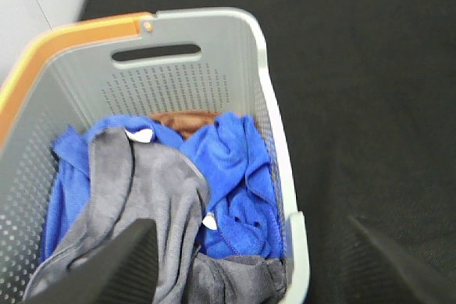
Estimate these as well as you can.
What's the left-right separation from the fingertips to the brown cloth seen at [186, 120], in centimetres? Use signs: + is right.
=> -8.3
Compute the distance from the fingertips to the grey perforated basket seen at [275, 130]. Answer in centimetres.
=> 24.9
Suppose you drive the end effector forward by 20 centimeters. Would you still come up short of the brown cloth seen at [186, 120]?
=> yes
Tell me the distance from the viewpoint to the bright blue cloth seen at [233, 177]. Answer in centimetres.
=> 44.2
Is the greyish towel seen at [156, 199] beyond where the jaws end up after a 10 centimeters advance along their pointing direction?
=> yes
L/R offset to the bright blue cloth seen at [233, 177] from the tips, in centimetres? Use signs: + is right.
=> -1.2
